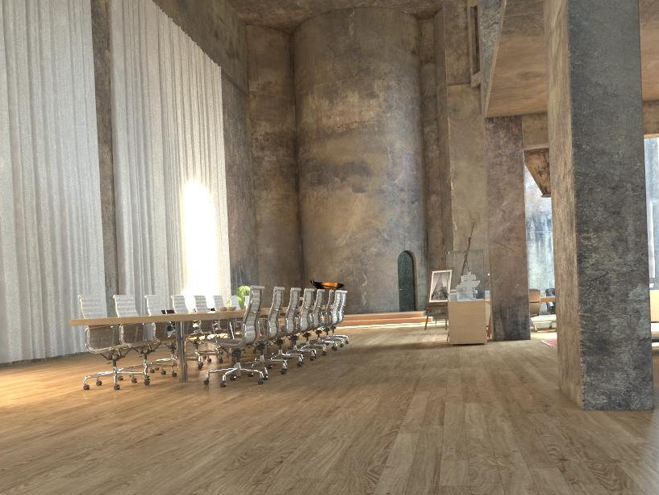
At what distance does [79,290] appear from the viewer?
13.7 meters

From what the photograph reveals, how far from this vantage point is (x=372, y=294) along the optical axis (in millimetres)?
26254

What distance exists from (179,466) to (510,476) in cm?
165

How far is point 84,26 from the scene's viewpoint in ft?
48.8

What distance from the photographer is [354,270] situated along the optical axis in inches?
1039

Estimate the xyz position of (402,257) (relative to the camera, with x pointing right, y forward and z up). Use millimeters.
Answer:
(2758, 26918, -384)

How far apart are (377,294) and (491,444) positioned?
2251 cm

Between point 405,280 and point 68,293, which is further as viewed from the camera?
point 405,280

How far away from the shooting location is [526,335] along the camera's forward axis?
12.3 m

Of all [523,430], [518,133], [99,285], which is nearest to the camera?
[523,430]

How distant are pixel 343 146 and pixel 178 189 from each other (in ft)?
29.9

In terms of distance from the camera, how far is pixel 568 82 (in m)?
4.99

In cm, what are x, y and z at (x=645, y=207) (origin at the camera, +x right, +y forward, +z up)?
(208, 479, 25)

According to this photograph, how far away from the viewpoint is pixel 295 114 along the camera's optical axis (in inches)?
1141

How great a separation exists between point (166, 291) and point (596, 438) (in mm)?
15170

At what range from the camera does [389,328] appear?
20065 millimetres

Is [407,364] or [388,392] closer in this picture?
[388,392]

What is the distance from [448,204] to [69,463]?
2446cm

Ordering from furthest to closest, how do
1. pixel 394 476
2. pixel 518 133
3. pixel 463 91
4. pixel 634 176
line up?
pixel 463 91, pixel 518 133, pixel 634 176, pixel 394 476

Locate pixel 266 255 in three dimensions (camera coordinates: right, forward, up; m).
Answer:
(-2.44, 27.44, -0.32)

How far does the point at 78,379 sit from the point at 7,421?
10.9 feet

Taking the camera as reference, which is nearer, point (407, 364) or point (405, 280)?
point (407, 364)

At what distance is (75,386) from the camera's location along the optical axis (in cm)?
781
